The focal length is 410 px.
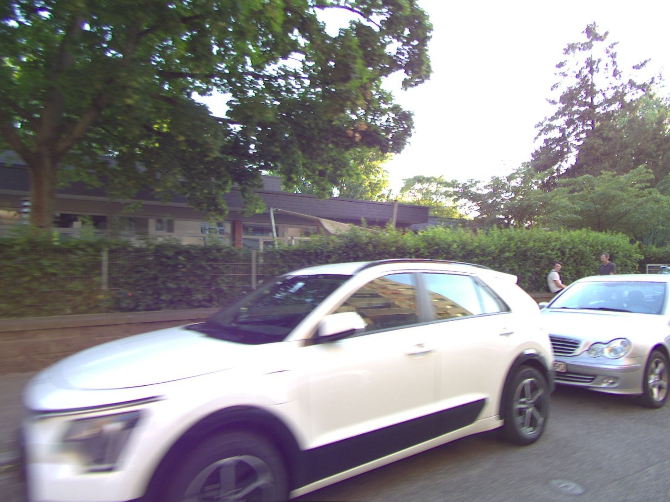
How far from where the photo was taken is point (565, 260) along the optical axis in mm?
13548

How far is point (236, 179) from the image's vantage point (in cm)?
1015

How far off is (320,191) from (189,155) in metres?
3.66

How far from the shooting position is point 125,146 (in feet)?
24.9

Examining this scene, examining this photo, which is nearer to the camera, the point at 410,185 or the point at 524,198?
the point at 524,198

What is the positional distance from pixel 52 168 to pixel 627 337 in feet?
28.7

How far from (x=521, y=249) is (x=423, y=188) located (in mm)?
42734

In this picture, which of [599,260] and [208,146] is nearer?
[208,146]

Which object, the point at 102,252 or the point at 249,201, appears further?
the point at 249,201

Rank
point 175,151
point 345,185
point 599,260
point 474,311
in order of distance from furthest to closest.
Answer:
point 345,185
point 599,260
point 175,151
point 474,311

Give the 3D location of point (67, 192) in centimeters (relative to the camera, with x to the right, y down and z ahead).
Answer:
(-778, -165, 1168)

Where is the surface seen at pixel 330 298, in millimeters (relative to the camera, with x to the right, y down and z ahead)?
(-30, 296, 2669)

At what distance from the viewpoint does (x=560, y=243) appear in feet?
43.6

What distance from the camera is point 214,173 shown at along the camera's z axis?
31.7ft

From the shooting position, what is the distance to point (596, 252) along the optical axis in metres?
12.0

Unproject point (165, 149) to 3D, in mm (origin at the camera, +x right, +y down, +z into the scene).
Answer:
(-3187, -1835, 7623)

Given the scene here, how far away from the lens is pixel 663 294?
539cm

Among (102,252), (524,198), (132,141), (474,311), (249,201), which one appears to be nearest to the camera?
(474,311)

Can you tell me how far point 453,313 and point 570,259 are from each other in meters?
12.1

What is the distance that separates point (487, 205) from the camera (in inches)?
690

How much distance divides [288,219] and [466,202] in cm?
803

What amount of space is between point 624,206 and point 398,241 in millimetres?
15482

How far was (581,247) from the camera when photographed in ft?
45.3
